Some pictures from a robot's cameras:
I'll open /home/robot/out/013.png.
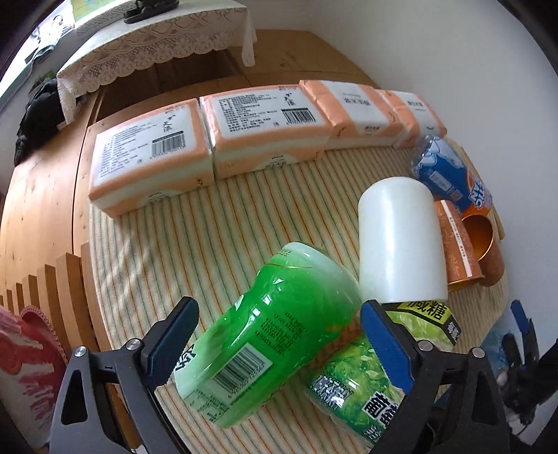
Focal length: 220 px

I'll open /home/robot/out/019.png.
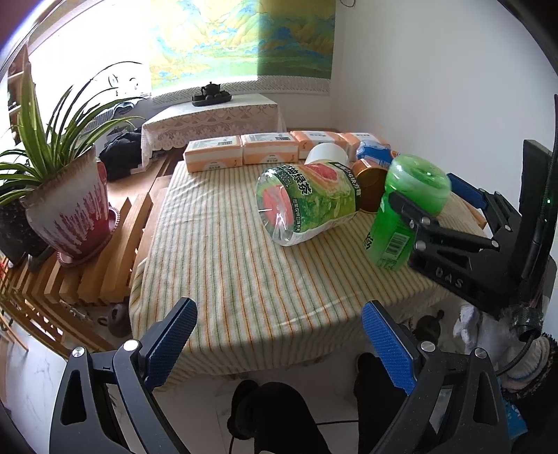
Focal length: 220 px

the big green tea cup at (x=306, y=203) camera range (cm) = 19
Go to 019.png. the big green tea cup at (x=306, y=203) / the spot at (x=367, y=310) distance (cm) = 12
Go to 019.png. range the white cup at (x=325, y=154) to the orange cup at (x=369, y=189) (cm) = 8
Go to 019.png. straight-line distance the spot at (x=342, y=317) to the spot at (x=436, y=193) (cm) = 14
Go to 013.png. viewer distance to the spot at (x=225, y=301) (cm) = 16
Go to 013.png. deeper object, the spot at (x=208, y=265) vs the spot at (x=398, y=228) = spot at (x=208, y=265)
